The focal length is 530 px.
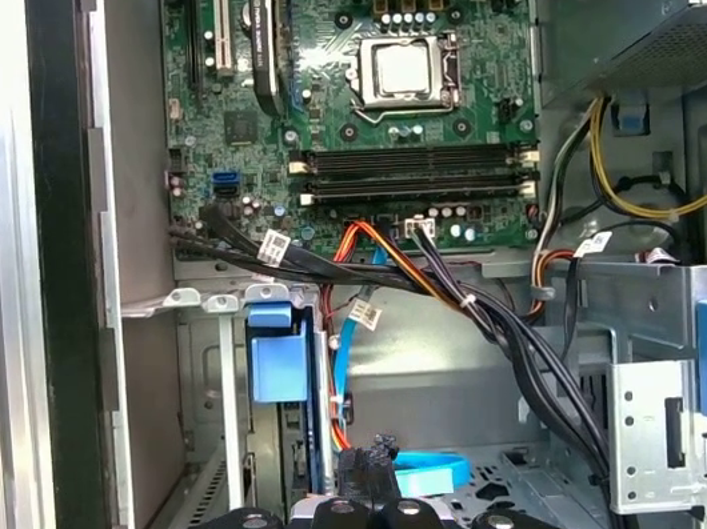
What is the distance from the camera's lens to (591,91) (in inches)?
13.13

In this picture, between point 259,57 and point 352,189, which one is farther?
point 352,189

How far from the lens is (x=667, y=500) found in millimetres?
216

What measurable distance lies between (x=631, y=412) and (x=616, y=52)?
18.0cm

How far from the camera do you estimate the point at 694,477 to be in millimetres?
217

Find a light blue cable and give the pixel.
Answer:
(430, 479)

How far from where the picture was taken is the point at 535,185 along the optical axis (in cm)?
36.2

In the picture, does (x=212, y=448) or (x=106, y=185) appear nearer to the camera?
(x=106, y=185)

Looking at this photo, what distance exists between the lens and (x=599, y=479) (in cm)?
24.5

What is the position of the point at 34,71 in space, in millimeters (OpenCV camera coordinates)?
(-118, -71, 188)

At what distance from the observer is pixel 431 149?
0.35 m

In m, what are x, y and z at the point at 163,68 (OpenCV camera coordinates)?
(-0.128, -0.132, 0.349)

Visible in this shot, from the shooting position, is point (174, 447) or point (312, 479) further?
point (174, 447)

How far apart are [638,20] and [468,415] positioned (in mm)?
261

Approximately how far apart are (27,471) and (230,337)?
264mm

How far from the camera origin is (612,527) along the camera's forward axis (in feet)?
0.79

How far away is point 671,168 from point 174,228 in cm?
34.1

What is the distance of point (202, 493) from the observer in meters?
0.30
